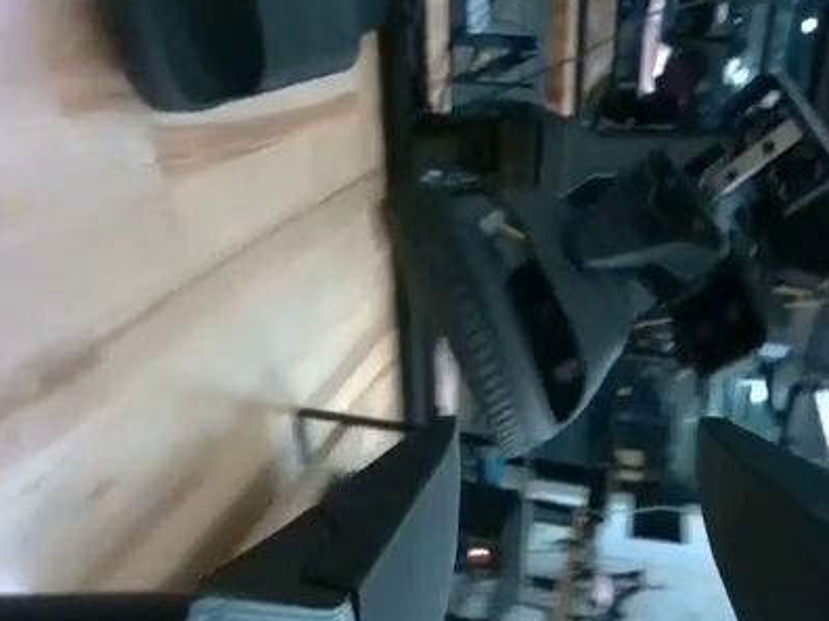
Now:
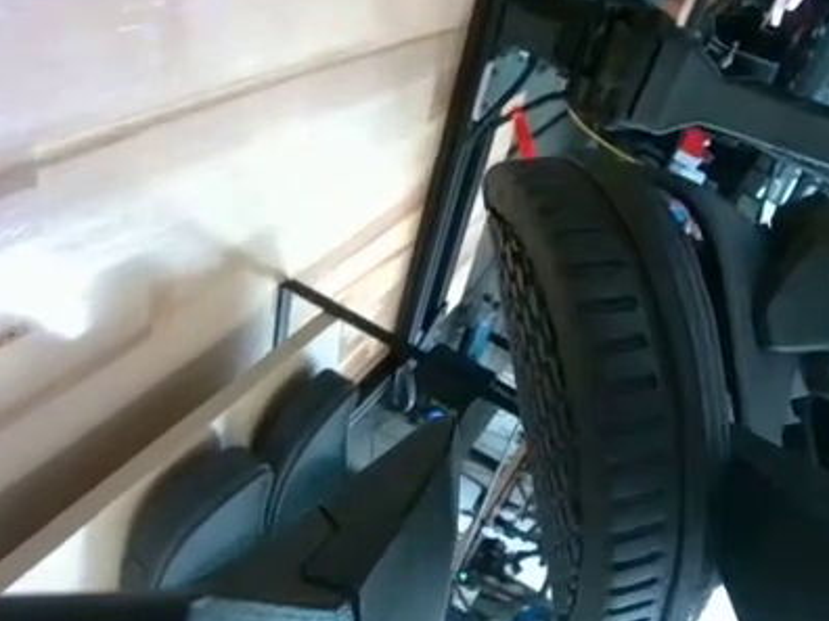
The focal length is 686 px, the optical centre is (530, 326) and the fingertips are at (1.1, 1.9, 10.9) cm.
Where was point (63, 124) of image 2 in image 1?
[114, 308]
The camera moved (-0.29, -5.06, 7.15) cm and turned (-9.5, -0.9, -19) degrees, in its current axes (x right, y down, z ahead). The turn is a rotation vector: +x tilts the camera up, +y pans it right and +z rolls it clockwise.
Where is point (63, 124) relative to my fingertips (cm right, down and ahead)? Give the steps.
Match in image 1: (114, 308)
Lens distortion: small
Without the rotation = (114, 308) rotated by (9.5, 0.9, 19) degrees = (162, 58)
Shift in x = 162 - 63 = 99 px
Pixels from centre = 162 - 530 = -368 px
Depth = (focal length * move right - pixels from centre * move ahead) / shift = (686 * (-0.29) - (-368) * 7.15) / 99 = (-198.94 - (-2631.2)) / 99 = 2432.26 / 99 = 24.6 cm
Right of the camera ≈ -17.0 cm
Down from the camera ≈ -7.3 cm
From the fingertips = (right, down, depth) - fingertips = (-17.0, -7.3, 24.6) - (1.1, 1.9, 10.9) = (-18.1, -9.2, 13.7) cm
Would closing now pinch that exact spot? no
